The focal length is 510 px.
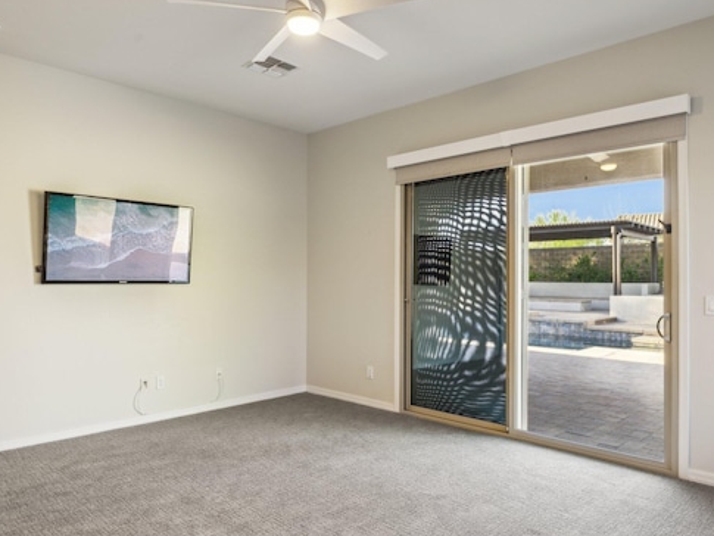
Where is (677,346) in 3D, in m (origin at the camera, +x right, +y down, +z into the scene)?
(2.08, 0.51, 3.31)

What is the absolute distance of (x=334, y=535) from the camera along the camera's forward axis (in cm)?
253

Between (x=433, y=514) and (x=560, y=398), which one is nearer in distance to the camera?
(x=433, y=514)

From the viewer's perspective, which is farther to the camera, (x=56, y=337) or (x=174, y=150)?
(x=174, y=150)

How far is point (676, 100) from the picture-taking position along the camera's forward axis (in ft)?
10.7

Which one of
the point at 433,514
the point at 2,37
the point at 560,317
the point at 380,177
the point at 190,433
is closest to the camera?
the point at 433,514

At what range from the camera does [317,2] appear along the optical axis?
8.36 feet

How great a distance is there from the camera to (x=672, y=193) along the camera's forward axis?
339 cm

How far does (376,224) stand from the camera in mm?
5167

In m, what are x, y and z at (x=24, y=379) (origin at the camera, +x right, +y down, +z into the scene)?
(-2.51, 0.84, 3.86)

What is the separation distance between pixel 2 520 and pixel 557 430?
3.84 metres

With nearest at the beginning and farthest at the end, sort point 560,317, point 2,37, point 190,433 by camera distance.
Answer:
point 2,37
point 190,433
point 560,317

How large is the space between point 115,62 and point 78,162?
0.85 m

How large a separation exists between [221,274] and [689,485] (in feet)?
13.6

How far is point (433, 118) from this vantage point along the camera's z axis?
186 inches

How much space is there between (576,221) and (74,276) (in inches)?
166

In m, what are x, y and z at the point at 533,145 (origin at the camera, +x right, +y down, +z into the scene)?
(1.37, -0.96, 4.00)

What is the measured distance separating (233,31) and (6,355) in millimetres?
2860

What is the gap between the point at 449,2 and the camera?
10.1 ft

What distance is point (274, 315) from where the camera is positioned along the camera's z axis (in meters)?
5.57

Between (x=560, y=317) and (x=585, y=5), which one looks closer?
(x=585, y=5)

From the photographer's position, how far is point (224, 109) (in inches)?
200

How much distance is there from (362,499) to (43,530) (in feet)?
5.39
